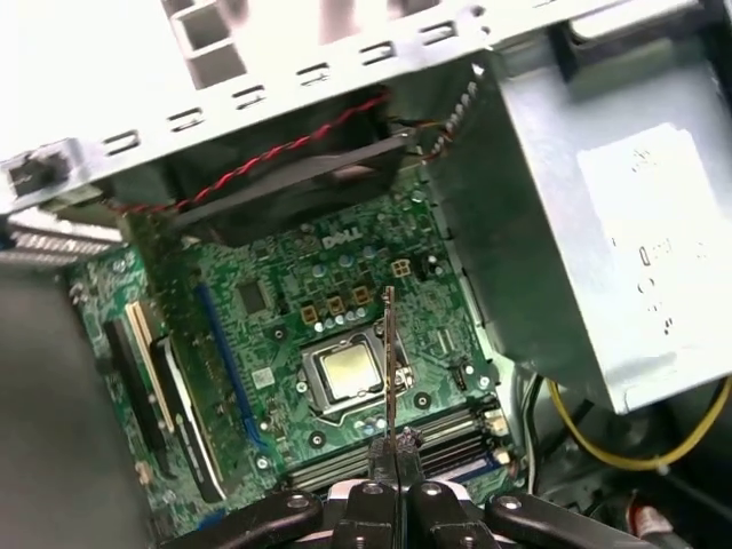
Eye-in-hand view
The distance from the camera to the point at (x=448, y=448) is 29.7 cm.
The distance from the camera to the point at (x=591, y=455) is 31.7 cm.
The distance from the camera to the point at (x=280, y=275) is 30.3 cm.
